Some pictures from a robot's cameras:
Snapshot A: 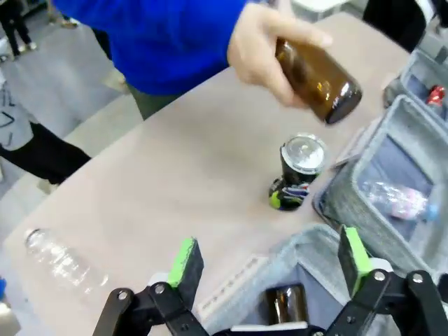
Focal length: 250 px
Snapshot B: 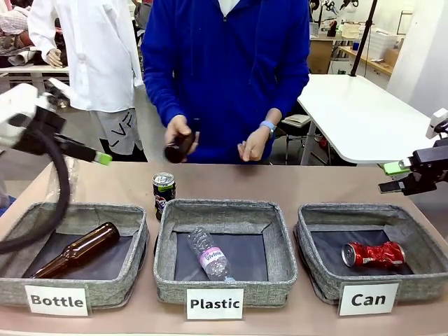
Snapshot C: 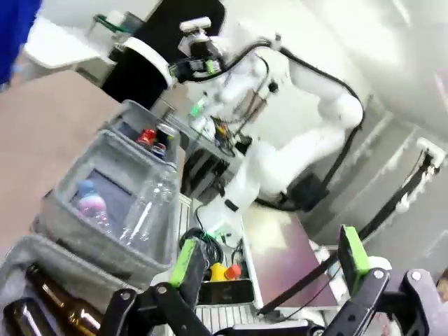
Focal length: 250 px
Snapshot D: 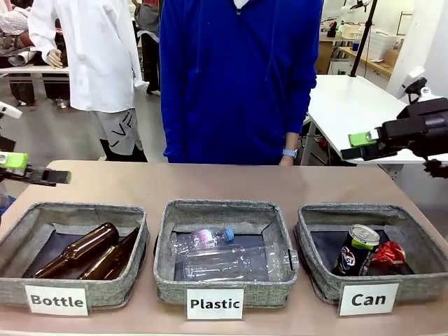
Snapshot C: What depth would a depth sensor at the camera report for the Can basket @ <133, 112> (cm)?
83.7 cm.
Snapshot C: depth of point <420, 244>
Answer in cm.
189.6 cm.
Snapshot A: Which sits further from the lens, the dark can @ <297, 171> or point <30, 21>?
Point <30, 21>.
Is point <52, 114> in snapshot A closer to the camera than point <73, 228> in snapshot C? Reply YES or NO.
NO.
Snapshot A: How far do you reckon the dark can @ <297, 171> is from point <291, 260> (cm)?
14.1 cm.
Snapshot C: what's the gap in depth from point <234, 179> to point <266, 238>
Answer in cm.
14.3 cm.
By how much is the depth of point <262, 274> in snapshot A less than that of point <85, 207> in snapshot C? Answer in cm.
12.3 cm.
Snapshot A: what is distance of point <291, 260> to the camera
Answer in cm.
34.1 cm.
